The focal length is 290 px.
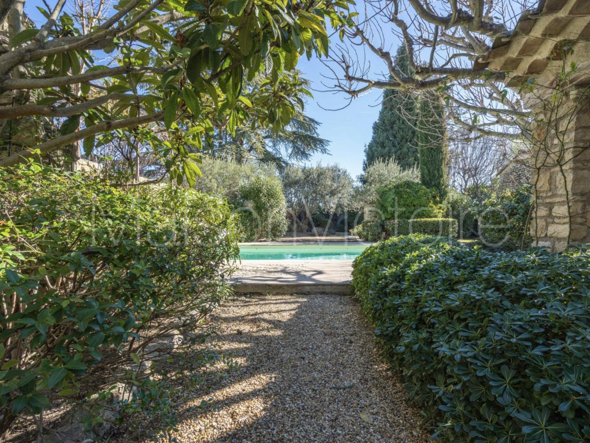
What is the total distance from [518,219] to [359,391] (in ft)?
12.2

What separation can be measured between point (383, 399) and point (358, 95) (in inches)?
161

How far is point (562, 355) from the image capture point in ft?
3.27

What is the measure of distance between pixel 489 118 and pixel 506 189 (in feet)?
4.92

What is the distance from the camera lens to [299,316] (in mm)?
3372

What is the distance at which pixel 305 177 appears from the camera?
1695cm

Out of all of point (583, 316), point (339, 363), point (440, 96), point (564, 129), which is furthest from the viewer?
point (440, 96)

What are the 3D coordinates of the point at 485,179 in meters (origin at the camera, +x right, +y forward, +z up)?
(9.56, 14.45, 2.10)

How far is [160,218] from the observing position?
170 centimetres

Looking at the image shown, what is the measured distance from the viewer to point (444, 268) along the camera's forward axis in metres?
2.08

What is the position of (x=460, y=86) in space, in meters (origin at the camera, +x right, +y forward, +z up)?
(2.78, 4.85, 2.26)

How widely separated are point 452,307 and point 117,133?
266 cm

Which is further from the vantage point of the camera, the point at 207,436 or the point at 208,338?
the point at 208,338

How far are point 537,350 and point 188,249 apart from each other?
1849mm

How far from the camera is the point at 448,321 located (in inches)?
58.9

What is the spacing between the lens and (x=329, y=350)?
8.39 ft

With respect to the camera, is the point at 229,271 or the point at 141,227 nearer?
the point at 141,227

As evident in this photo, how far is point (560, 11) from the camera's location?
2.29 m

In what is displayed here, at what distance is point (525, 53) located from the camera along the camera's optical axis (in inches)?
110

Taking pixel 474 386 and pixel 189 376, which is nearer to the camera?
pixel 474 386

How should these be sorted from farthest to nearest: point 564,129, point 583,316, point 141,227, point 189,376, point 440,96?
1. point 440,96
2. point 564,129
3. point 189,376
4. point 141,227
5. point 583,316

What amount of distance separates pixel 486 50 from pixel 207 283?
4419 millimetres

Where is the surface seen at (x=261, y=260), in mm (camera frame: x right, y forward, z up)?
(-826, 7169, -962)
